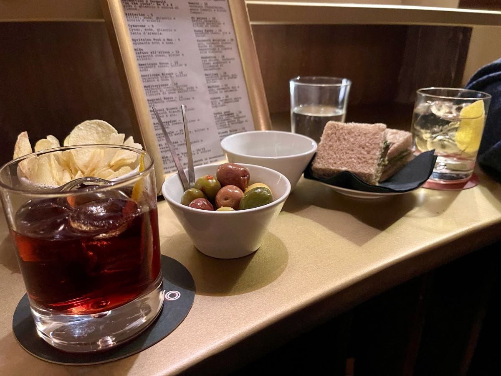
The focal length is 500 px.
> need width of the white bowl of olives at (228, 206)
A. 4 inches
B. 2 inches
A
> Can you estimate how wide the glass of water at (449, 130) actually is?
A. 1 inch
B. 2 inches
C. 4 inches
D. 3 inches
D
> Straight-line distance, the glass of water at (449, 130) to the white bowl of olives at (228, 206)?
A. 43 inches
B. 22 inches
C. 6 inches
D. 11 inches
D
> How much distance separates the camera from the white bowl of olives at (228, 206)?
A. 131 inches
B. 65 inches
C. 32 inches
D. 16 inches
D
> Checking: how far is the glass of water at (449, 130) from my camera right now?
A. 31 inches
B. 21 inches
B
